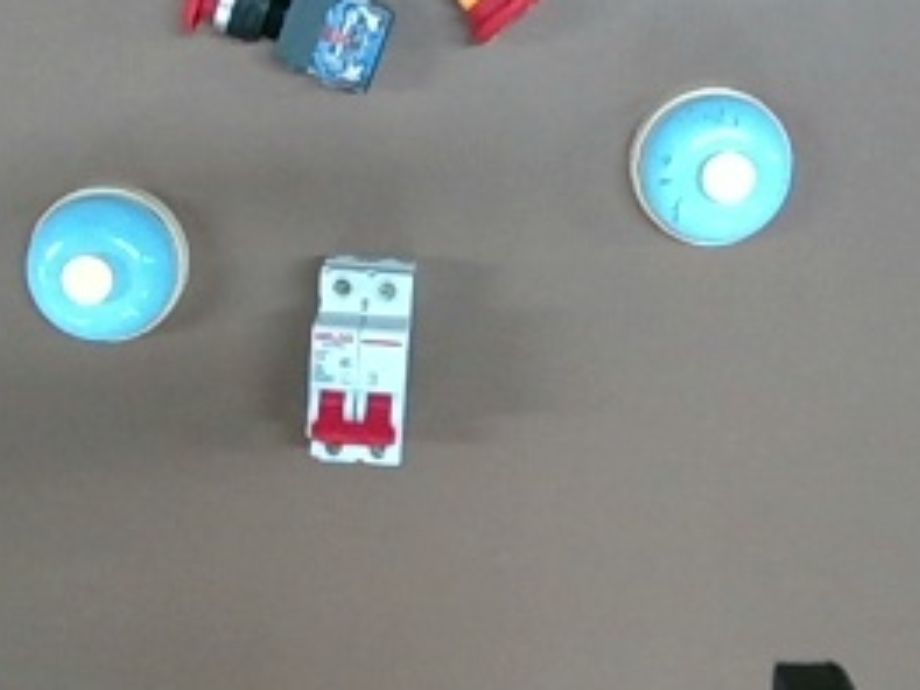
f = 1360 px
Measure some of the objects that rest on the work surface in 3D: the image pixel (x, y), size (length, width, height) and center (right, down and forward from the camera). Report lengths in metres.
1. white circuit breaker: [362, 330]; [0.074, 0.037, 0.067]; [-0.037, 0.002, 0.536] m
2. blue round cap: [711, 166]; [0.060, 0.058, 0.041]; [0.099, -0.071, 0.530] m
3. blue round cap: [106, 264]; [0.059, 0.057, 0.043]; [-0.139, -0.033, 0.539] m

